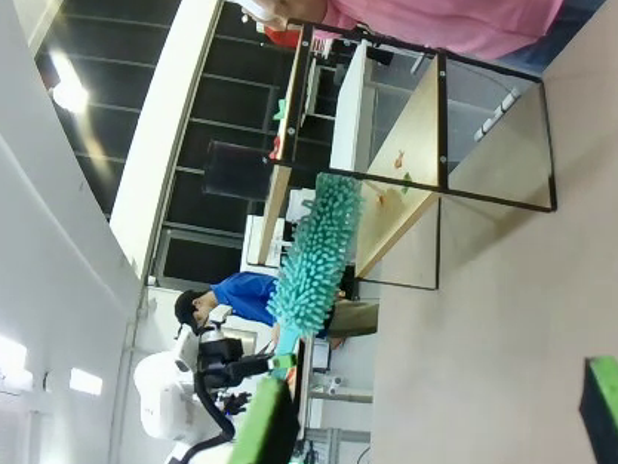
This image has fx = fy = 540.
### So how far away from us is the shelf at pixel 420,138 in this picture, in centimeters? Format: JSON
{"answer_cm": 66}

### So how far is the shelf at pixel 420,138 from the point at 614,169, in centimeters? Format: JSON
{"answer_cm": 25}

### Is the point at 614,169 or the point at 17,257 the nearer one? Format: JSON
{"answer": "point at 614,169"}

### Is the point at 608,307 nearer the camera than the point at 88,218, or is it the reverse? Format: JSON
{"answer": "point at 608,307"}

### Compute the depth of the point at 609,202 in camera coordinates. (in centimeters) Format: JSON
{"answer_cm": 50}

### Tell me the distance from the viewpoint to the point at 187,168. (in centimeters) Format: JSON
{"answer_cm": 519}

